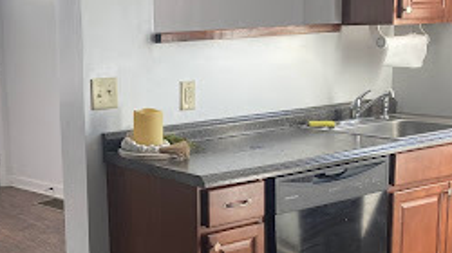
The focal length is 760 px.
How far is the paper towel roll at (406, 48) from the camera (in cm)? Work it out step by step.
Endpoints: (383, 50), (427, 50)
Real size ≈ 20.3 cm
Size in pixels = 427 - 383 = 44 px
Depth = focal length × real size / size in pixels = 760 × 20.3 / 44 = 350.6 cm
